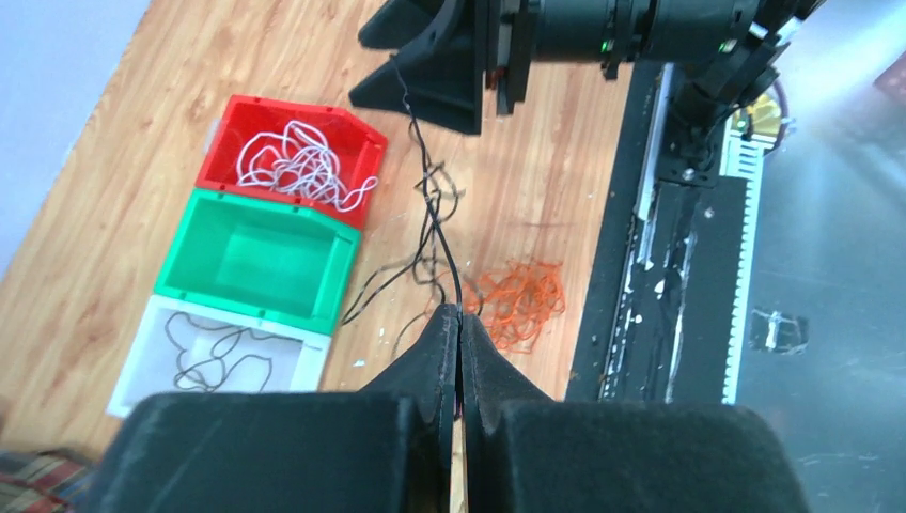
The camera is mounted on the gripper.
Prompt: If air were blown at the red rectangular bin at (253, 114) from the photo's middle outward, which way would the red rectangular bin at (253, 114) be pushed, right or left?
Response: Left.

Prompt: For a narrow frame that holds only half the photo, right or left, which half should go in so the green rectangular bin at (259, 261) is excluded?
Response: Right.

